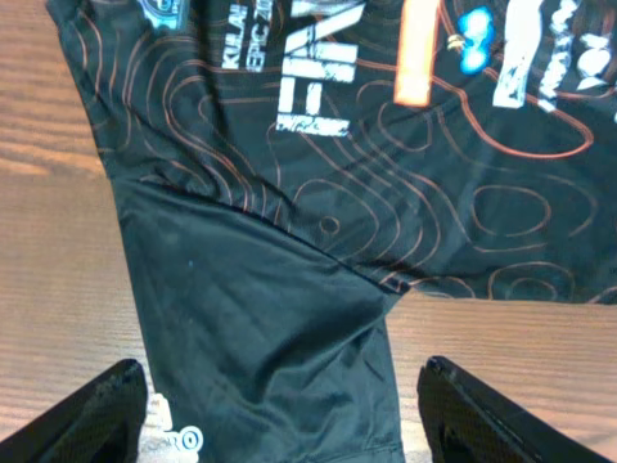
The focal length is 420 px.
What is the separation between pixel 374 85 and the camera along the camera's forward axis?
11.94 inches

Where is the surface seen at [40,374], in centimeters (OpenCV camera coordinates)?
(-19.1, 10.2, 28.3)

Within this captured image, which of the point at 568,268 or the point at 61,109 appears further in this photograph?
the point at 568,268

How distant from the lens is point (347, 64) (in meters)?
0.301

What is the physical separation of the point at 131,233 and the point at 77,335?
82 millimetres

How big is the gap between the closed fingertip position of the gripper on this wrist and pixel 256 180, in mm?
214

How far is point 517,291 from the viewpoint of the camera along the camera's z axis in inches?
12.54

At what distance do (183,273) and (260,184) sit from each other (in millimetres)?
83

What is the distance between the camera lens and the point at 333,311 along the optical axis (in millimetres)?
303

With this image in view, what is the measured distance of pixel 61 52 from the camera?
27.9cm

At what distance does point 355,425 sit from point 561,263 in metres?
0.195

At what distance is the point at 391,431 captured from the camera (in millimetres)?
311

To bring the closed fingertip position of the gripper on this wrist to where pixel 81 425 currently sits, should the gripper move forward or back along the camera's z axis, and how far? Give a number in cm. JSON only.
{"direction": "back", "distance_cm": 3.1}

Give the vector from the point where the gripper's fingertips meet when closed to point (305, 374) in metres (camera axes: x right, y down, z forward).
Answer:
(0.004, 0.070, 0.207)

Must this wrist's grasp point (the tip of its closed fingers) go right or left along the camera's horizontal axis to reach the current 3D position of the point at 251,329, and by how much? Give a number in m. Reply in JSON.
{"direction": "left", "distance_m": 0.035}

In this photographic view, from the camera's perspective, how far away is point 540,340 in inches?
12.68

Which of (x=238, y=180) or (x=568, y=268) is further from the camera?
(x=568, y=268)

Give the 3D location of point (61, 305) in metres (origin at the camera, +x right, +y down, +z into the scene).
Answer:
(-0.176, 0.052, 0.284)

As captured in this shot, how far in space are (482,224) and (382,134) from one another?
3.91 inches

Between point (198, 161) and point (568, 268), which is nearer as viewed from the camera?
point (198, 161)

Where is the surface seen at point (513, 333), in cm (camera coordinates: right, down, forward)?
(15.2, 7.6, 32.0)

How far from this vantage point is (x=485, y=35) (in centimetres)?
31.1

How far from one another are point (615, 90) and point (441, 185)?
0.149 metres

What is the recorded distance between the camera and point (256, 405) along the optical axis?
0.299m

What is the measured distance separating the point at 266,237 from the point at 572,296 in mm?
234
